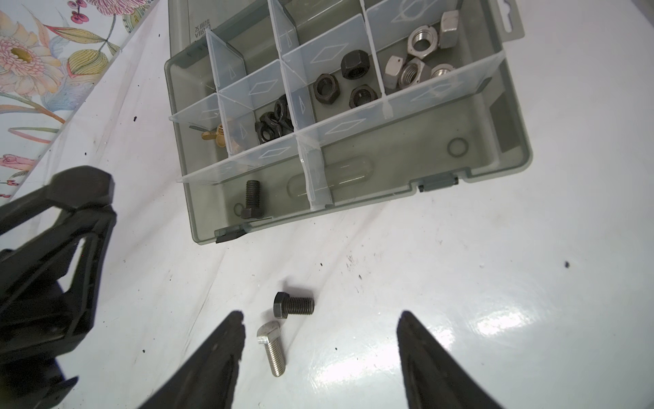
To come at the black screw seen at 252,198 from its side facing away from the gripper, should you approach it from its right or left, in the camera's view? Left.
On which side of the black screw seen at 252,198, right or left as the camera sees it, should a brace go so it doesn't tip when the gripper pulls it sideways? Right.
